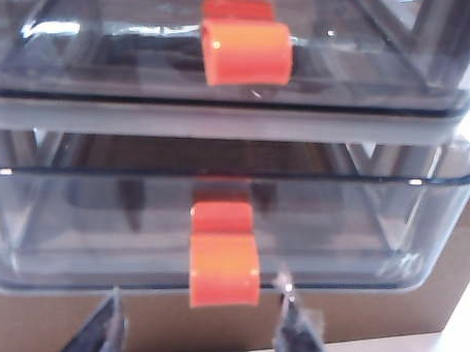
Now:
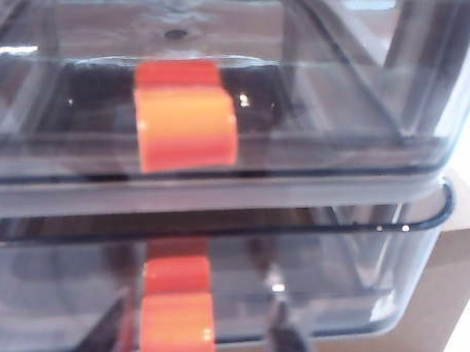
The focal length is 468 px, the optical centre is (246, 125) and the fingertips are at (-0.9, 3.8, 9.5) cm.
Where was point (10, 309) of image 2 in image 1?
[64, 237]
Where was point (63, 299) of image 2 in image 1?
[114, 232]
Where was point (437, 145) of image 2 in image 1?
[460, 95]
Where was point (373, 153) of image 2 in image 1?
[402, 97]
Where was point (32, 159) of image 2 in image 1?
[100, 79]
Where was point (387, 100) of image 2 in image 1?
[415, 59]
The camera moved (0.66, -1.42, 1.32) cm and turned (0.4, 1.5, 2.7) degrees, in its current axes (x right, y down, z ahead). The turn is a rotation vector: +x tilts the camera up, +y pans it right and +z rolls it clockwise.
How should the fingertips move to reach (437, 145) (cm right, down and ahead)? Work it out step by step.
Same point in image 1: (460, 95)
Lens distortion: small
With the camera's turn undone = (460, 95) rotated by (-0.4, -1.5, -2.7) degrees = (444, 89)
Shift in y = 89 - 145 = -56 px
Pixels from centre = 89 - 125 = -36 px
Depth = (focal length * move down - pixels from centre * move ahead) / shift = (468 * (-1.42) - (-36) * 1.32) / (-56) = (-664.56 - (-47.52)) / (-56) = -617.04 / (-56) = 11.0 cm
Right of the camera = (x - centre x) * depth / focal length = (437 - 246) * 11.0 / 468 = 4.5 cm
Down from the camera = (y - centre y) * depth / focal length = (145 - 125) * 11.0 / 468 = 0.5 cm
Offset = (right, down, depth) - fingertips = (4.5, 0.5, 11.0) - (-0.9, 3.8, 9.5) = (5.4, -3.3, 1.5) cm
Between the fingers? no
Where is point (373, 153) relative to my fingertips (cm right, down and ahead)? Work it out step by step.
Same point in image 1: (402, 97)
Lens distortion: small
With the camera's turn undone = (402, 97) rotated by (-0.4, -1.5, -2.7) degrees = (387, 94)
Shift in y = 94 - 153 = -59 px
Pixels from centre = 94 - 125 = -31 px
Depth = (focal length * move down - pixels from centre * move ahead) / shift = (468 * (-1.42) - (-31) * 1.32) / (-59) = (-664.56 - (-40.92)) / (-59) = -623.64 / (-59) = 10.6 cm
Right of the camera = (x - centre x) * depth / focal length = (373 - 246) * 10.6 / 468 = 2.9 cm
Down from the camera = (y - centre y) * depth / focal length = (153 - 125) * 10.6 / 468 = 0.6 cm
Offset = (right, down, depth) - fingertips = (2.9, 0.6, 10.6) - (-0.9, 3.8, 9.5) = (3.8, -3.2, 1.1) cm
Between the fingers? no
